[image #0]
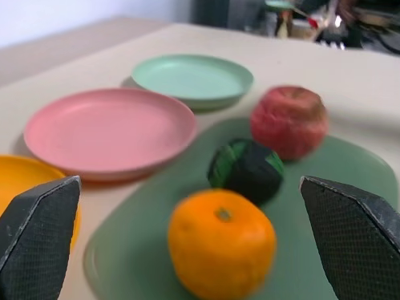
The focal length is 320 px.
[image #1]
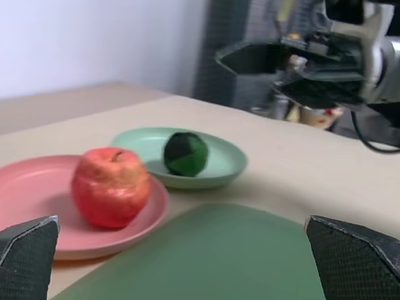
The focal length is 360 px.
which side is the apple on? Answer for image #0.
Right.

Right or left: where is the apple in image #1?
Left.

